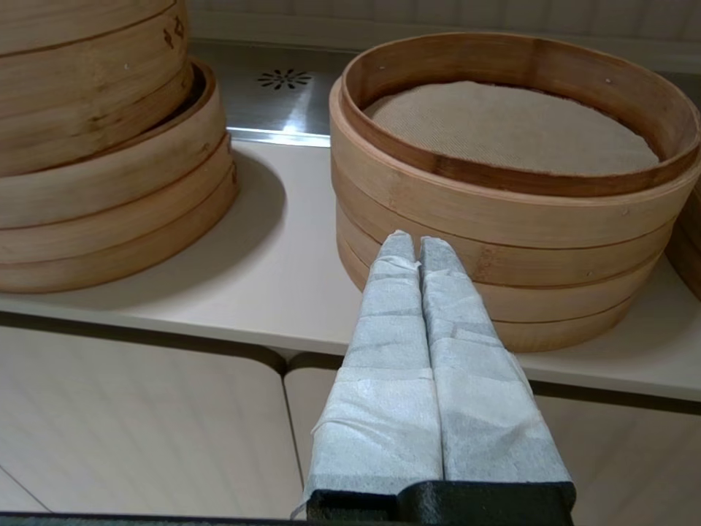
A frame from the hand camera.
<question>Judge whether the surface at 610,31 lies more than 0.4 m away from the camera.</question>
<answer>yes</answer>
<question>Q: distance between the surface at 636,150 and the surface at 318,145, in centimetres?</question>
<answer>30.4 cm</answer>
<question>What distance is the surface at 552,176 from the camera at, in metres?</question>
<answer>0.236 m</answer>
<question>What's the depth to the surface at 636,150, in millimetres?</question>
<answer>331 mm</answer>
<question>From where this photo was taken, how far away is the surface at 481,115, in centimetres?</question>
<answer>37.3 cm</answer>
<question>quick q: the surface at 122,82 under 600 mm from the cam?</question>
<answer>yes</answer>
